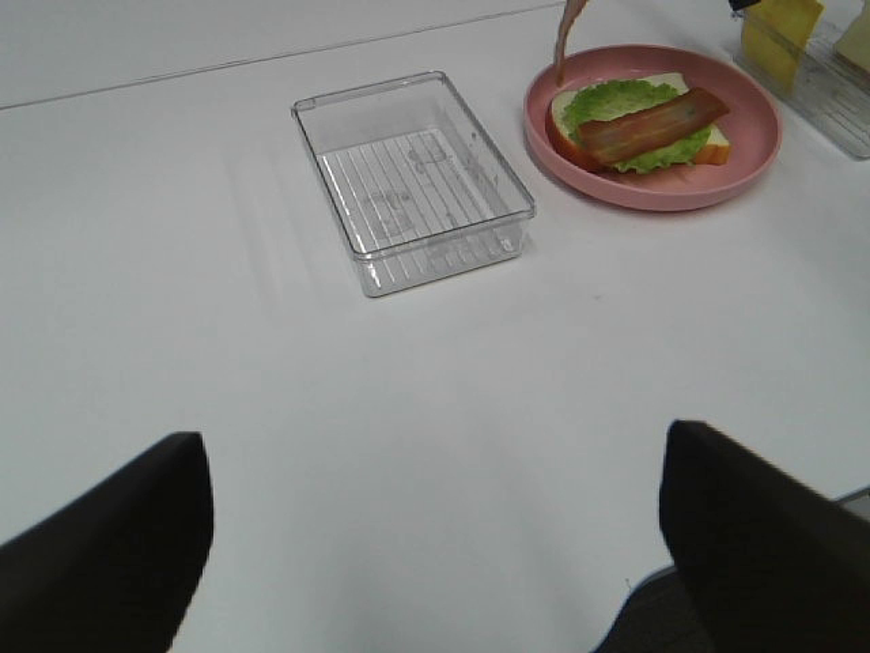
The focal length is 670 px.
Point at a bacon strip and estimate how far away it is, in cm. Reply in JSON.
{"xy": [617, 139], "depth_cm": 53.1}
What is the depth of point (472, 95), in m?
0.634
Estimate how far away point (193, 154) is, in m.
0.578
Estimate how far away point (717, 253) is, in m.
0.497
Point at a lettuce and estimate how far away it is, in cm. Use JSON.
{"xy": [615, 98], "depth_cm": 57.8}
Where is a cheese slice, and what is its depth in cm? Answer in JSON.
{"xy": [778, 26], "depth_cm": 59.7}
